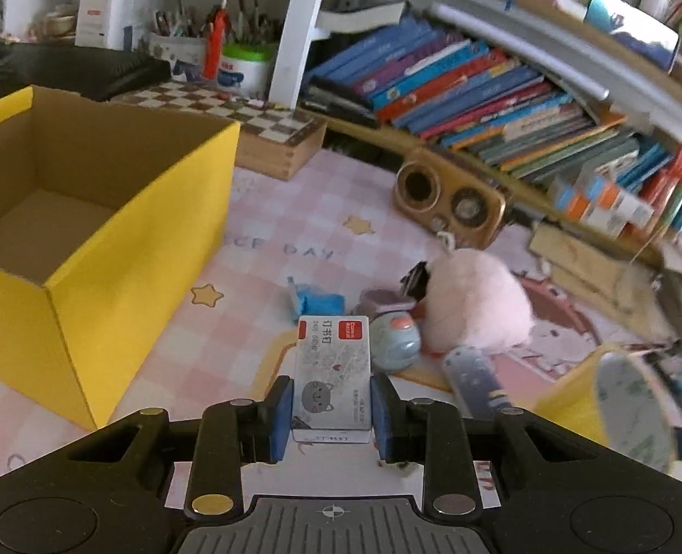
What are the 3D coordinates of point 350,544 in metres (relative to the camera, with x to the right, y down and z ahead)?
(0.001, 0.039, 0.051)

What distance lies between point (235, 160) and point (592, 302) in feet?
1.619

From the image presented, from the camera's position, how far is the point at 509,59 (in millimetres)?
542

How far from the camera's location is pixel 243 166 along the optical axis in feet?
1.595

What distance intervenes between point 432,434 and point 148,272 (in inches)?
7.78

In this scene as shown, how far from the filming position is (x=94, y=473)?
0.198 feet

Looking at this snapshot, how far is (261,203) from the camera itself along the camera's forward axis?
43.9 cm

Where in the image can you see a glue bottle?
(215, 45)

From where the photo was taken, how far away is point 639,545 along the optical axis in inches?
1.56

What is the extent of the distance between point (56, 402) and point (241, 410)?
172mm

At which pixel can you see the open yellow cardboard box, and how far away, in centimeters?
(57, 212), 33.6 centimeters

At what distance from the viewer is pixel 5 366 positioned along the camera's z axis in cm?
17.9

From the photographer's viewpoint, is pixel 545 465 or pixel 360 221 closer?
pixel 545 465

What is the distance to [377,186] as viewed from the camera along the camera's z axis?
0.547 metres

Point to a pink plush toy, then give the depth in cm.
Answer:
(472, 305), 28.7 cm

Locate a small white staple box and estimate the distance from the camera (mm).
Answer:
(332, 377), 146 mm

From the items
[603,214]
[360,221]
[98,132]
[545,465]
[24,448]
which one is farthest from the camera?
[603,214]

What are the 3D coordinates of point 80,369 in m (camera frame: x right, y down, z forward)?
(-0.126, 0.045, 0.168)

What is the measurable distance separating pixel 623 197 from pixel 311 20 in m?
0.554

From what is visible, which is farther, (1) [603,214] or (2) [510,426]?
(1) [603,214]

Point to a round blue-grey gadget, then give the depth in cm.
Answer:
[394,339], 28.3 cm

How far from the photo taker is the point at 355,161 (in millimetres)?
590
